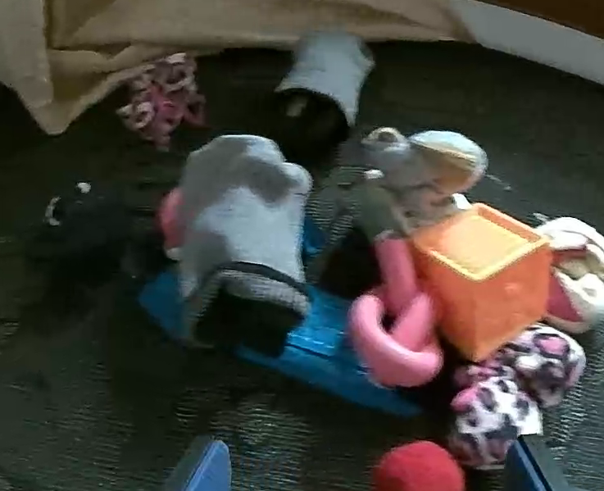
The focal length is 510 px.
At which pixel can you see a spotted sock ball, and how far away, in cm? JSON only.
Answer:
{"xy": [512, 388], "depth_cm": 21.5}

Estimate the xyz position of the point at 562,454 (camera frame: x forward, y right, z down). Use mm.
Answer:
(232, 141, 112)

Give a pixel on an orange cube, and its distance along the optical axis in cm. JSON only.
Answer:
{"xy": [483, 277], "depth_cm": 21.5}

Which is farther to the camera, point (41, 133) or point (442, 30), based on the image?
point (442, 30)

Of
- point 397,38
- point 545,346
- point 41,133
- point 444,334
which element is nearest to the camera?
point 545,346

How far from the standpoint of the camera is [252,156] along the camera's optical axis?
22.5 cm

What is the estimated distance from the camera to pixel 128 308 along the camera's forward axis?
280 mm

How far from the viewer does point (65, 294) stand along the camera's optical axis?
284 mm

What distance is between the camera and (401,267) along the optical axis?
24.0 centimetres

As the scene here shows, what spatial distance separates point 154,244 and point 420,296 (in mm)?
165

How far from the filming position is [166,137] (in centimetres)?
34.2

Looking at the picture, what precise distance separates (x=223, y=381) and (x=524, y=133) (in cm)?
29.5

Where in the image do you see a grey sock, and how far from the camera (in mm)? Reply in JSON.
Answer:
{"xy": [242, 224], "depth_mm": 219}

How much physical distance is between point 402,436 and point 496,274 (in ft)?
0.31

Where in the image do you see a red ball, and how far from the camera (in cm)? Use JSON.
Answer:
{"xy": [415, 484], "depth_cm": 19.3}

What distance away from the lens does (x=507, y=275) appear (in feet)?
0.73

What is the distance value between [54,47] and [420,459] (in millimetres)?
392

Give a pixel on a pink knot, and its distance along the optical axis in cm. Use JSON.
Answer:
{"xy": [397, 326], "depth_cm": 23.0}

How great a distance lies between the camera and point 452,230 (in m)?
0.25

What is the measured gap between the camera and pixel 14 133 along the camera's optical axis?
36.5cm

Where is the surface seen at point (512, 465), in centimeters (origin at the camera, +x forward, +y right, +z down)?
(10.1, 4.8, 5.0)

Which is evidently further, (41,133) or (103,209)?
(41,133)
